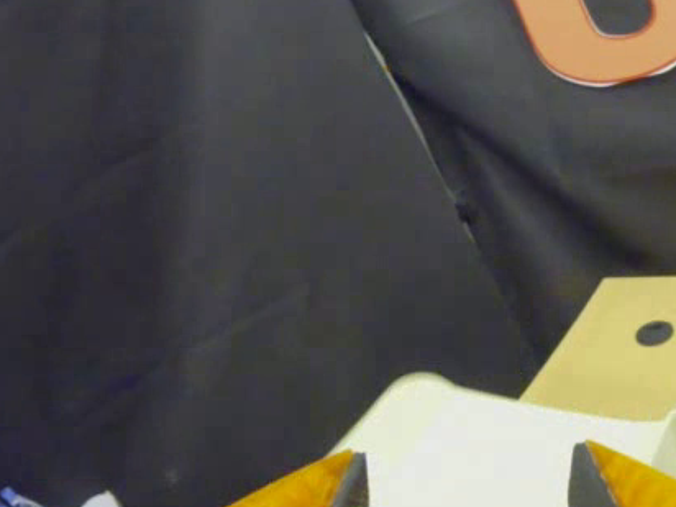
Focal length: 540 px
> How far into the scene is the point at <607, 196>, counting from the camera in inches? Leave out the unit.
30.3
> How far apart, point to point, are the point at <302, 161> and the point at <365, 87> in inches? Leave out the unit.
7.6
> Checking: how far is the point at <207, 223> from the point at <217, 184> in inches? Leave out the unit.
3.1
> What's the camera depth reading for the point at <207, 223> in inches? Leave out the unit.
35.8
